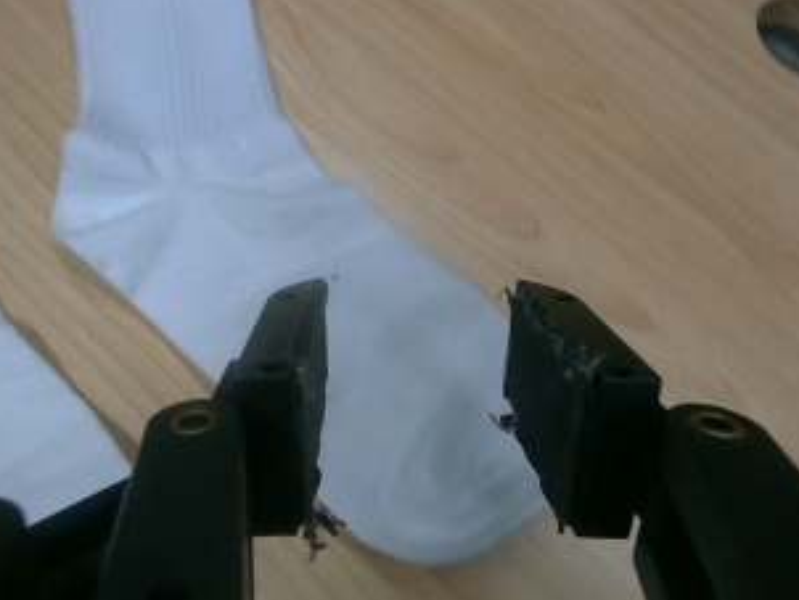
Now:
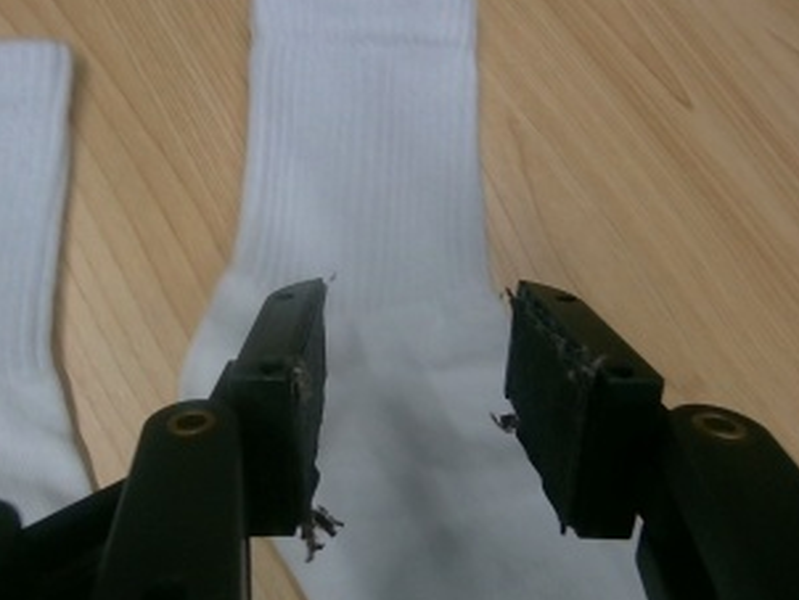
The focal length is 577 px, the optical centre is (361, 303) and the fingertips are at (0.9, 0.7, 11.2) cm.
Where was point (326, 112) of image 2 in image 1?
[135, 23]
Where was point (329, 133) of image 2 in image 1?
[139, 36]
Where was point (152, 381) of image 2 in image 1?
[34, 232]
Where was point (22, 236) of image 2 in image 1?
out of view
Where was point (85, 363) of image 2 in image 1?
out of view
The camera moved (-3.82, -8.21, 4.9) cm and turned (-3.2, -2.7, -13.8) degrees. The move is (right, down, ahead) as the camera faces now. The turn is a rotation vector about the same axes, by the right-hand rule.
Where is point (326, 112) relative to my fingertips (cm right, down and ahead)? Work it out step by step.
In image 1: (135, 23)
Lens distortion: small
Without the rotation = (135, 23) rotated by (3.2, 2.7, 13.8) degrees = (237, -57)
Disparity in y = -57 - 112 = -169 px
Pixels from centre = -57 - 303 = -360 px
Depth = (focal length × move down - pixels from centre × move ahead) / disparity = (577 × (-8.21) - (-360) × 4.9) / (-169) = (-4737.17 - (-1764)) / (-169) = -2973.17 / (-169) = 17.6 cm
Right of the camera = (x - centre x) × depth / focal length = (326 - 361) × 17.6 / 577 = -1.1 cm
Down from the camera = (y - centre y) × depth / focal length = (112 - 303) × 17.6 / 577 = -5.8 cm
From the fingertips = (right, down, depth) - fingertips = (-1.1, -5.8, 17.6) - (0.9, 0.7, 11.2) = (-2.0, -6.5, 6.4) cm
Between the fingers? no
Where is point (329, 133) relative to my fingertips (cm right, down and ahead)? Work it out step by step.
In image 1: (139, 36)
Lens distortion: small
Without the rotation = (139, 36) rotated by (3.2, 2.7, 13.8) degrees = (238, -43)
Disparity in y = -43 - 133 = -176 px
Pixels from centre = -43 - 303 = -346 px
Depth = (focal length × move down - pixels from centre × move ahead) / disparity = (577 × (-8.21) - (-346) × 4.9) / (-176) = (-4737.17 - (-1695.4)) / (-176) = -3041.77 / (-176) = 17.3 cm
Right of the camera = (x - centre x) × depth / focal length = (329 - 361) × 17.3 / 577 = -1.0 cm
Down from the camera = (y - centre y) × depth / focal length = (133 - 303) × 17.3 / 577 = -5.1 cm
From the fingertips = (right, down, depth) - fingertips = (-1.0, -5.1, 17.3) - (0.9, 0.7, 11.2) = (-1.9, -5.8, 6.1) cm
Between the fingers? no
